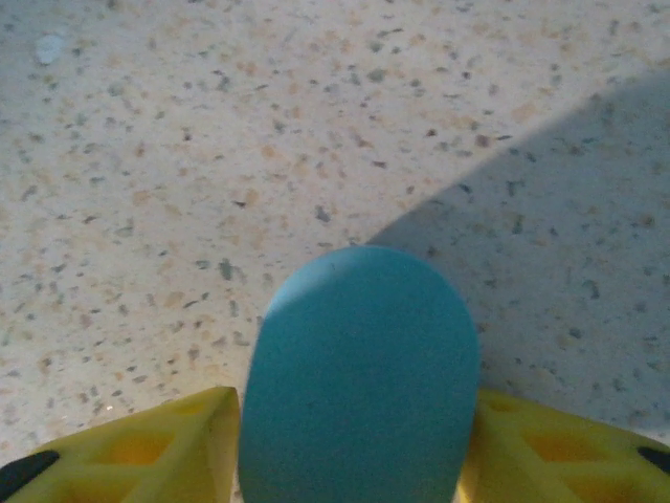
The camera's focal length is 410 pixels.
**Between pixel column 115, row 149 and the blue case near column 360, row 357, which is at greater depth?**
pixel column 115, row 149

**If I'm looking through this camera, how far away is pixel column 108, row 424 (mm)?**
approximately 72 millimeters

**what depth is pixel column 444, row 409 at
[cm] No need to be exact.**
approximately 7 centimeters

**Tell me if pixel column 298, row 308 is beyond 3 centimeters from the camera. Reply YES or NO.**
YES

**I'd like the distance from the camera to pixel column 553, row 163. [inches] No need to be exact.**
approximately 4 inches

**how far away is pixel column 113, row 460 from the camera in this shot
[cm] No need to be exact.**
approximately 7 centimeters

